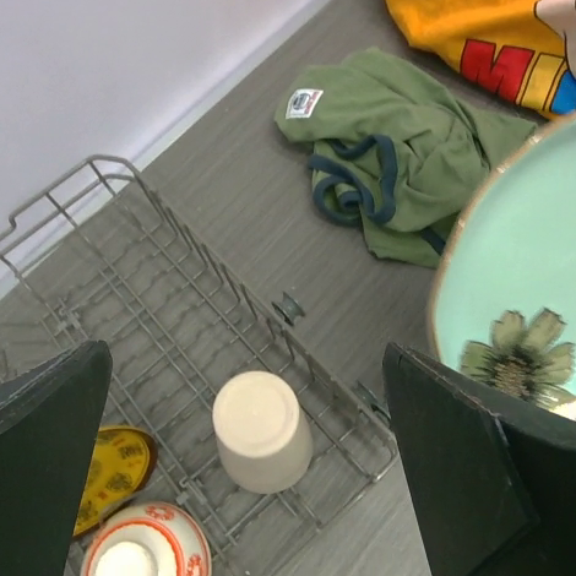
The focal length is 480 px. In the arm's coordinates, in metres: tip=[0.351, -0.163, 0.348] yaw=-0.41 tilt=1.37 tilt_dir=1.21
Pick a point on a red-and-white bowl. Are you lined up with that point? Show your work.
Red-and-white bowl: at (142, 554)
Spot straight below the gripper: (319, 478)
Gap right in the image ≈ -0.136 m
Gap up in the image ≈ -0.060 m
Image right, in the arm's axes = (cos(yaw), sin(yaw)) = (cos(-0.41), sin(-0.41)) = (0.917, -0.399)
Image up, in the arm's axes = (-sin(yaw), cos(yaw)) = (0.399, 0.917)
Move = gap right × image right + gap up × image up = -0.136 × (0.917, -0.399) + (-0.060) × (0.399, 0.917) = (-0.149, -0.001) m
Goal = tip + move = (0.351, -0.163) + (-0.149, -0.001) = (0.202, -0.164) m
Distance to move = √((-0.149)² + (-0.001)²) = 0.149 m
Lined up (within 0.02 m)? 0.149 ≥ 0.02, so no
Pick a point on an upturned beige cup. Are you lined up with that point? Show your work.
Upturned beige cup: at (261, 430)
Spot straight below the gripper: (319, 478)
Gap right in the image ≈ -0.028 m
Gap up in the image ≈ 0.015 m
Image right, in the arm's axes = (cos(yaw), sin(yaw)) = (cos(-0.41), sin(-0.41)) = (0.917, -0.399)
Image up, in the arm's axes = (-sin(yaw), cos(yaw)) = (0.399, 0.917)
Move = gap right × image right + gap up × image up = -0.028 × (0.917, -0.399) + 0.015 × (0.399, 0.917) = (-0.020, 0.025) m
Goal = tip + move = (0.351, -0.163) + (-0.020, 0.025) = (0.331, -0.138) m
Distance to move = √((-0.020)² + 0.025²) = 0.032 m
Lined up (within 0.02 m)? 0.032 ≥ 0.02, so no
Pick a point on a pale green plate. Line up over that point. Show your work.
Pale green plate: at (537, 292)
Spot straight below the gripper: (319, 478)
Gap right in the image ≈ 0.154 m
Gap up in the image ≈ 0.085 m
Image right, in the arm's axes = (cos(yaw), sin(yaw)) = (cos(-0.41), sin(-0.41)) = (0.917, -0.399)
Image up, in the arm's axes = (-sin(yaw), cos(yaw)) = (0.399, 0.917)
Move = gap right × image right + gap up × image up = 0.154 × (0.917, -0.399) + 0.085 × (0.399, 0.917) = (0.175, 0.016) m
Goal = tip + move = (0.351, -0.163) + (0.175, 0.016) = (0.526, -0.147) m
Distance to move = √(0.175² + 0.016²) = 0.176 m
Lined up already (within 0.02 m)? 0.176 ≥ 0.02, so no
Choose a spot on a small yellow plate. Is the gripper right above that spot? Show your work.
Small yellow plate: at (114, 467)
Spot straight below the gripper: (319, 478)
Gap right in the image ≈ -0.180 m
Gap up in the image ≈ 0.008 m
Image right, in the arm's axes = (cos(yaw), sin(yaw)) = (cos(-0.41), sin(-0.41)) = (0.917, -0.399)
Image up, in the arm's axes = (-sin(yaw), cos(yaw)) = (0.399, 0.917)
Move = gap right × image right + gap up × image up = -0.180 × (0.917, -0.399) + 0.008 × (0.399, 0.917) = (-0.162, 0.079) m
Goal = tip + move = (0.351, -0.163) + (-0.162, 0.079) = (0.189, -0.084) m
Distance to move = √((-0.162)² + 0.079²) = 0.180 m
Lined up (within 0.02 m)? 0.180 ≥ 0.02, so no
